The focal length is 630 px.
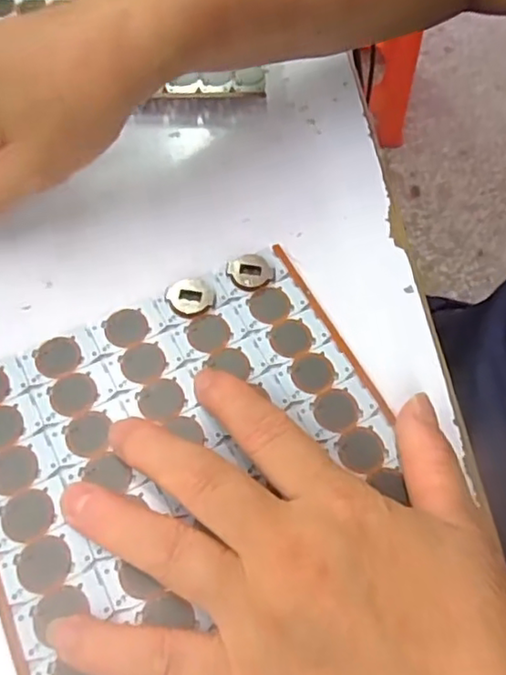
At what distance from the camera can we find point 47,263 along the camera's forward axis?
28.8 centimetres

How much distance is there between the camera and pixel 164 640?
8.09 inches

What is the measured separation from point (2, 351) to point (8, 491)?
59mm

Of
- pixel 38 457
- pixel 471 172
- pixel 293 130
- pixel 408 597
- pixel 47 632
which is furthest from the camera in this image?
pixel 471 172

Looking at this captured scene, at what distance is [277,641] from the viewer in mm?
195

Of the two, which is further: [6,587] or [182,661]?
[6,587]

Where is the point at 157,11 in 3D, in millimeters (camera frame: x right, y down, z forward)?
(-38, -130, 239)

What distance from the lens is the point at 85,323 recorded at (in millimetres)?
273

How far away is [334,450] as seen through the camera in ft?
0.834

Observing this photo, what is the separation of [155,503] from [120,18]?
0.610 feet

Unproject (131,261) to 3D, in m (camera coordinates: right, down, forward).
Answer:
(-0.056, -0.037, 0.291)

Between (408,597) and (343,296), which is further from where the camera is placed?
(343,296)

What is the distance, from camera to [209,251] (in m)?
0.298

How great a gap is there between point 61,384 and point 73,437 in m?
0.023

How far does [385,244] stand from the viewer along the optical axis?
302 millimetres

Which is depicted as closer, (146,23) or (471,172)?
(146,23)

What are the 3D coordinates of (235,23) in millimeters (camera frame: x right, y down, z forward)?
(-7, -136, 260)

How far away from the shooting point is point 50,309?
0.909 feet

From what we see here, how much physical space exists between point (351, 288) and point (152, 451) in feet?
0.389

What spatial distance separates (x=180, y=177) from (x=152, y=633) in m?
0.207

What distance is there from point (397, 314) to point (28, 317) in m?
0.162

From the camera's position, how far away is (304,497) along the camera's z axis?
0.213m

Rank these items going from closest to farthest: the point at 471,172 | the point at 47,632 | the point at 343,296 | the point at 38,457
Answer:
the point at 47,632, the point at 38,457, the point at 343,296, the point at 471,172
